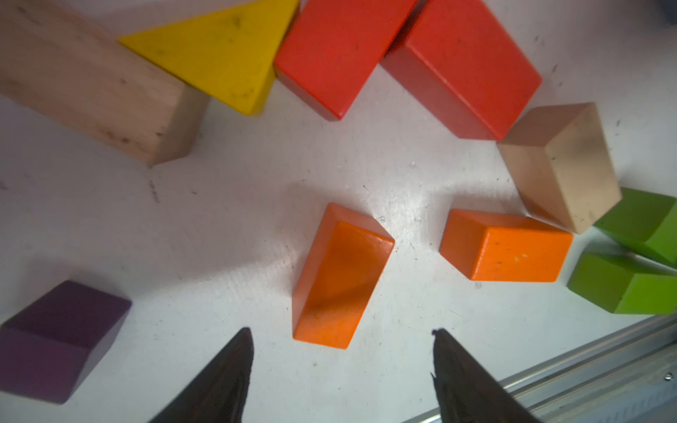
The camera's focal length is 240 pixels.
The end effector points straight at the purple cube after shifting 11.1 centimetres to the left and 0.3 centimetres up.
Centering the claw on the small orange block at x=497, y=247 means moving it 8.1 centimetres to the right and 1.7 centimetres up.
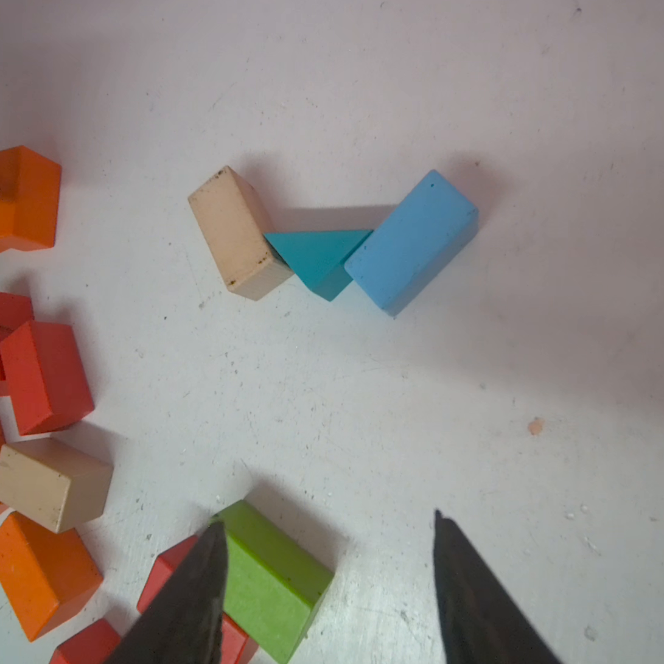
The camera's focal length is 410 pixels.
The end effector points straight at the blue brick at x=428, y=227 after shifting 3.9 centimetres to the right and 3.8 centimetres up.
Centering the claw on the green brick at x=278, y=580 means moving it 2.7 centimetres to the left and 9.4 centimetres down.
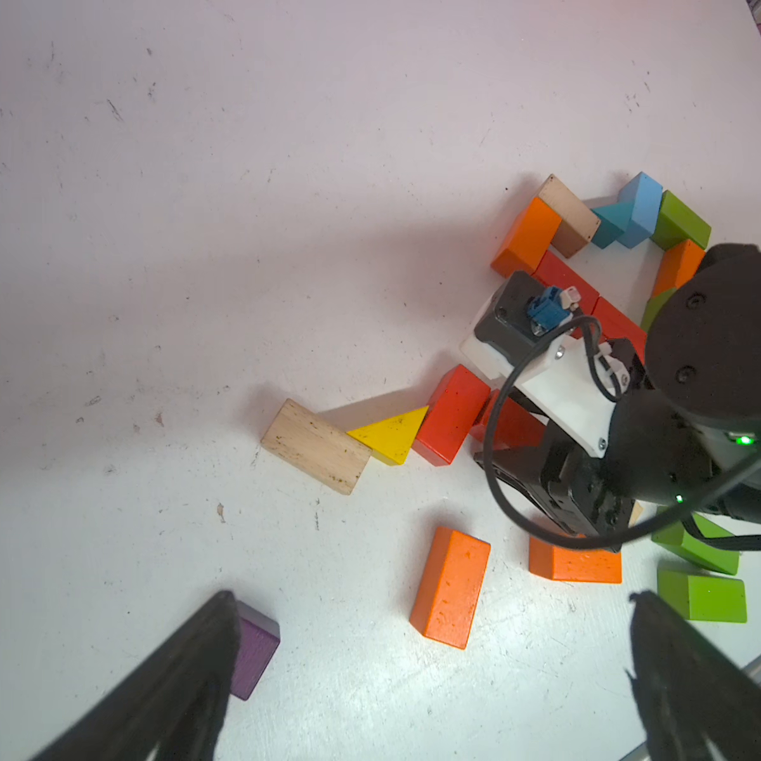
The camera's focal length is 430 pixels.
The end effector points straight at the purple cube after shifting 8.8 centimetres to the left and 12.6 centimetres down.
